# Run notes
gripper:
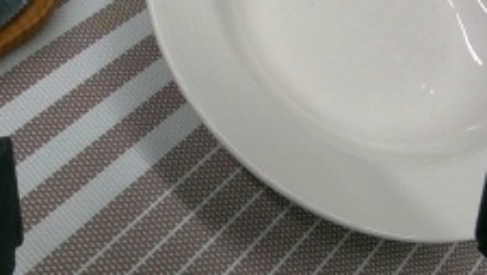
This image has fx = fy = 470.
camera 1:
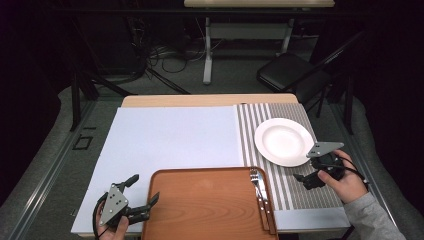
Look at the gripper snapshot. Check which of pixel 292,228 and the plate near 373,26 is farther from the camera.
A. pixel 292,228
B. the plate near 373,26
B.
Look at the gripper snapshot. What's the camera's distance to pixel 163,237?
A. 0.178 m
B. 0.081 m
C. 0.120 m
A.
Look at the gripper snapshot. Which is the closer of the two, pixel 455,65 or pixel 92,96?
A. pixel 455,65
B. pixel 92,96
B.
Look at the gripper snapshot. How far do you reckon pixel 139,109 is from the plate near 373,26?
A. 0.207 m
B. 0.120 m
B.
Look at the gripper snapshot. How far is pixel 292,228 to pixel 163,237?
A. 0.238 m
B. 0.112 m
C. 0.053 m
C.
